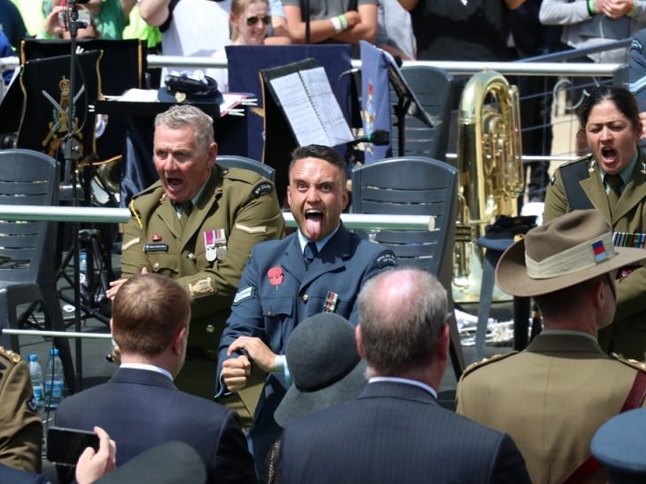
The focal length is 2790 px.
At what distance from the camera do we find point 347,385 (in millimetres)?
8337

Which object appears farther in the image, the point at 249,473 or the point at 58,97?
the point at 58,97

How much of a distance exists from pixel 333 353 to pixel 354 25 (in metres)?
14.6

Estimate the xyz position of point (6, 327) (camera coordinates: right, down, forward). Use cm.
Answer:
(-171, 46, 1513)

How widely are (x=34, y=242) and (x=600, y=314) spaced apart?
7620 mm

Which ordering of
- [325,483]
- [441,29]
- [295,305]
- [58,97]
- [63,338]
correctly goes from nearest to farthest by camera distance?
[325,483] < [295,305] < [63,338] < [58,97] < [441,29]

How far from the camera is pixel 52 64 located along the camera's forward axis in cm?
1788

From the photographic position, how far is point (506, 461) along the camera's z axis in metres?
7.12

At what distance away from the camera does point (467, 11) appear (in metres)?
22.3

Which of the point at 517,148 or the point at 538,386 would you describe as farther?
the point at 517,148

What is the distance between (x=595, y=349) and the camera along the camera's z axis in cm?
833

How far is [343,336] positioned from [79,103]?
33.6 ft

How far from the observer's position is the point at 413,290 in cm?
740

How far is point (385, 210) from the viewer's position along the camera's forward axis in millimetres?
15587

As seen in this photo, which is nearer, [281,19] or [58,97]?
[58,97]

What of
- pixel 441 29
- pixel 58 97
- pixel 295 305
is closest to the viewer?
pixel 295 305

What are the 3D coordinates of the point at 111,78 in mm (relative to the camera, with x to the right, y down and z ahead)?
(-1431, -1105, 18868)

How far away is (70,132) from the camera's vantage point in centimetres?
1692

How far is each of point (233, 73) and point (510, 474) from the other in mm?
11921

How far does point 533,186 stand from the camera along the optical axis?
22.9m

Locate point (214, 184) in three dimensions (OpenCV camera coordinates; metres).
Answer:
(-0.49, -0.26, 12.73)

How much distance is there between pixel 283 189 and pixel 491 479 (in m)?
10.8

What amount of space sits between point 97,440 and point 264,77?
10.1 m
